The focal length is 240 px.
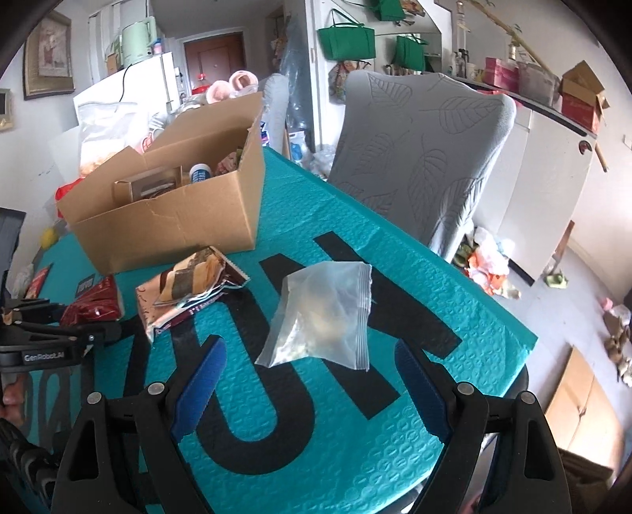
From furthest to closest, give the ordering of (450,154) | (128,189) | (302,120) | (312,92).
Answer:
(302,120) > (312,92) > (450,154) > (128,189)

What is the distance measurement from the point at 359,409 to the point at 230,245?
19.3 centimetres

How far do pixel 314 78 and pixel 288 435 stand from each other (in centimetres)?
215.3

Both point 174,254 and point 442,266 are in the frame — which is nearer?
point 442,266

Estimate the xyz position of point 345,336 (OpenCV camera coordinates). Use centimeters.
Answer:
(2.0, 3.8, 13.6)

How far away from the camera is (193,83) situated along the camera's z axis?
254.6 cm

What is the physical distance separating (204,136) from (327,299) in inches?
14.76

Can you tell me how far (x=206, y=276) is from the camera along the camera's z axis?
0.194m

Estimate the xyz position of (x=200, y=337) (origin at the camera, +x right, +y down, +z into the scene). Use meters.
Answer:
(-0.089, 0.054, 0.176)

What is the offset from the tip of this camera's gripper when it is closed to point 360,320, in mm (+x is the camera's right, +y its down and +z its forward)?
(30, -5, 20)

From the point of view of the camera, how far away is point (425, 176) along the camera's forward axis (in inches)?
15.09

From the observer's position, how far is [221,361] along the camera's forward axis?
0.104 metres

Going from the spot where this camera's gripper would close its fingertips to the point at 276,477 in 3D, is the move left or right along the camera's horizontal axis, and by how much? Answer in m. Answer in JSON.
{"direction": "left", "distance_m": 0.021}

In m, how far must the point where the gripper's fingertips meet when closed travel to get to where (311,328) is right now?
0.011

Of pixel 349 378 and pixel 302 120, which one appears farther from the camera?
pixel 302 120

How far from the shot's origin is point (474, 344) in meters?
0.140

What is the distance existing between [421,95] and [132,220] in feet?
1.786

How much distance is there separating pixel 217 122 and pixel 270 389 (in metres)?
0.452

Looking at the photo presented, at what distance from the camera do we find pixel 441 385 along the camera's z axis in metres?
0.070

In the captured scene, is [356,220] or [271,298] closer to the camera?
[271,298]

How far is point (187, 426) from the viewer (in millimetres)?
62

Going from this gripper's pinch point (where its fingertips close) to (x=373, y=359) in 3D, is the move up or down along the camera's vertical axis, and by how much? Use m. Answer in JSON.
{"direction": "down", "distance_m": 0.023}

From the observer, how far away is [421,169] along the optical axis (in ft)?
1.281

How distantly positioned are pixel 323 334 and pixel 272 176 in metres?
0.320

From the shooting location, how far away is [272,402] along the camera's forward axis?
0.138 meters

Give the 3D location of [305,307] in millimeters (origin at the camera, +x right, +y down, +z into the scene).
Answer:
(-4, 23, 145)

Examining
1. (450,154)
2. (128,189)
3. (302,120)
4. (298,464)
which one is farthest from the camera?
(302,120)
